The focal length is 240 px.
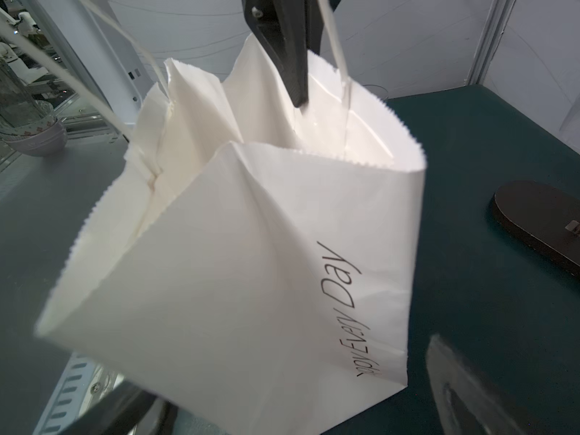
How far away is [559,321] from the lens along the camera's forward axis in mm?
276

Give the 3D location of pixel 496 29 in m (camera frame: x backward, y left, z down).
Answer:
(-0.577, -0.521, -0.444)

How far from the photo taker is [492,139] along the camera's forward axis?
19.96 inches

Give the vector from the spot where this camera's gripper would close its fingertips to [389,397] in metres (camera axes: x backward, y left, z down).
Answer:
(-0.159, -0.099, 0.128)

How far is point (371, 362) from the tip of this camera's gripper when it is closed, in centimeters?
7.8

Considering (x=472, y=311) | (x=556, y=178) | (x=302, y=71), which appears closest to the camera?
(x=302, y=71)

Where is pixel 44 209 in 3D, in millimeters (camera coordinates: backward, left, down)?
(-517, 487, -15)

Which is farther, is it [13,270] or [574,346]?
[13,270]

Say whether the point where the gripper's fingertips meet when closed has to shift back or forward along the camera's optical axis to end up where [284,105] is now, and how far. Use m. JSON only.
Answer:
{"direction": "forward", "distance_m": 0.102}

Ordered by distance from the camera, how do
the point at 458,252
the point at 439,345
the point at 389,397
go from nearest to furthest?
the point at 439,345 < the point at 389,397 < the point at 458,252

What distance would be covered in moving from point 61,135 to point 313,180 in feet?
2.72

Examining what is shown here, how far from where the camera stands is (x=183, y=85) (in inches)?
7.13

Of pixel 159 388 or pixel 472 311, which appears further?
pixel 472 311

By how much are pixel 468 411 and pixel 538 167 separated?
581 mm

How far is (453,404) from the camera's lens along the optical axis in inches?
3.16

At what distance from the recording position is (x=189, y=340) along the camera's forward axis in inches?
3.29

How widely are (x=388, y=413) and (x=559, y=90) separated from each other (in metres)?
0.68

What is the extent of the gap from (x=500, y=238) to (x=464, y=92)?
1.643ft

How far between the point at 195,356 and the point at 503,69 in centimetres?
86.9

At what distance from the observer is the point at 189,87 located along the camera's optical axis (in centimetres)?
18.1

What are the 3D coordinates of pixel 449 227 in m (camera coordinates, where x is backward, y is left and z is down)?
(-0.380, -0.257, 0.014)

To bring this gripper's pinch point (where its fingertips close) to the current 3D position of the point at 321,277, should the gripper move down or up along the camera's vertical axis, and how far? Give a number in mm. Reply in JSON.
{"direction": "up", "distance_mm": 25}

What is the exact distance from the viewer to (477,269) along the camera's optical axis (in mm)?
330

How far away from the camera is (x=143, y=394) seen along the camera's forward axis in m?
0.07

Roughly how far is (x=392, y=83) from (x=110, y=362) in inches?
30.87

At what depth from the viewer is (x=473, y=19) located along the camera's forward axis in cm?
57.3
